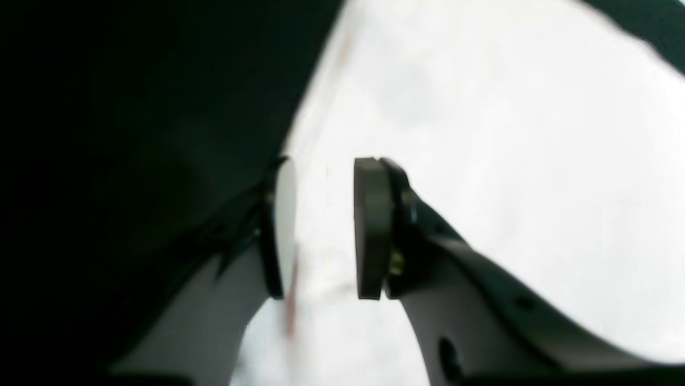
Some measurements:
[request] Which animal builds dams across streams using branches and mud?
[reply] The beaver builds dams from branches and mud.
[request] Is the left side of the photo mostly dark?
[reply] Yes, it is.
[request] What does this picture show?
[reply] A blurry, close-up view of two dark gripper fingers in front of a large, bright white area, with a very dark area to the left.
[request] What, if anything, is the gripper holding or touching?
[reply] The gripper's fingers are apart with nothing clearly held between them, and it's hard to tell whether they touch the white surface.
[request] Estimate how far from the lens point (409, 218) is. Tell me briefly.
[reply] 8.8 cm from the camera.
